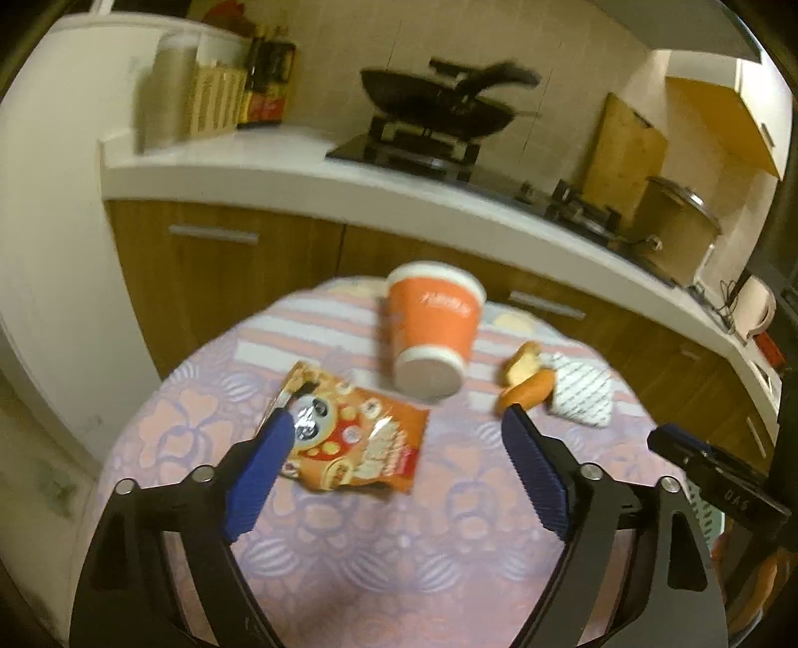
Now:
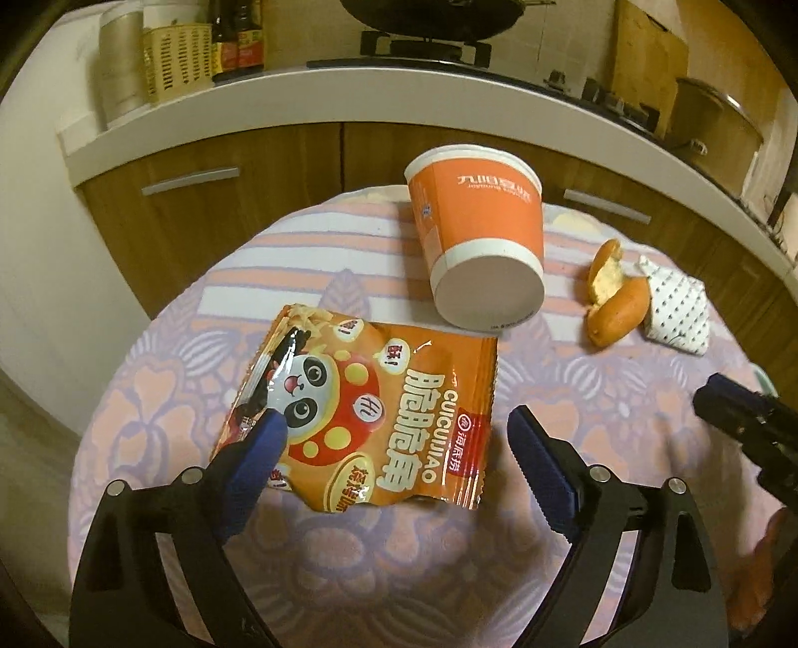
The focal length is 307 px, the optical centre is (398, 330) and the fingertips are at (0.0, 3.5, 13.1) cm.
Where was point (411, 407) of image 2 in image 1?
[378, 437]
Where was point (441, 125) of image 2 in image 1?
[420, 234]
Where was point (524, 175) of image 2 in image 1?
[470, 293]
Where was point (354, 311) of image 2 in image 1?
[344, 376]
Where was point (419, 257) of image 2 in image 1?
[388, 344]
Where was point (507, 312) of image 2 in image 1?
[440, 390]
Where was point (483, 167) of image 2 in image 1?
[441, 287]
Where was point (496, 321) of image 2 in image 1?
[435, 393]
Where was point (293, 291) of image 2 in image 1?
[302, 355]
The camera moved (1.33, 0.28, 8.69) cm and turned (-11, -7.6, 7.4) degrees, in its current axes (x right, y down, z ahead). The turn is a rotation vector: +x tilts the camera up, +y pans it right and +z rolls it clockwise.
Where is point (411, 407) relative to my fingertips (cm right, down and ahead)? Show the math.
Same point in image 1: (378, 437)
Lens distortion: too large to triangulate
Estimated depth: about 11.0 cm
Right of the camera = (x - centre x) * depth / focal length = (411 - 398) * 11.0 / 307 = 0.5 cm
Down from the camera = (y - centre y) * depth / focal length = (407 - 330) * 11.0 / 307 = 2.8 cm
From the fingertips = (right, down, depth) - fingertips = (0.5, 2.8, 11.0) - (0.0, 3.5, 13.1) = (0.5, -0.7, -2.1) cm
Between the fingers? maybe
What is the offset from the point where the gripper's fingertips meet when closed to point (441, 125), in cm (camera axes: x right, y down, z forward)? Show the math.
Same point in image 1: (420, 234)
Lens distortion: too large to triangulate
Estimated depth: about 21.9 cm
Right of the camera: about 3.7 cm
Down from the camera: about -17.6 cm
From the fingertips = (right, down, depth) - fingertips = (3.7, -17.6, 21.9) - (0.0, 3.5, 13.1) = (3.7, -21.1, 8.8) cm
Between the fingers? no
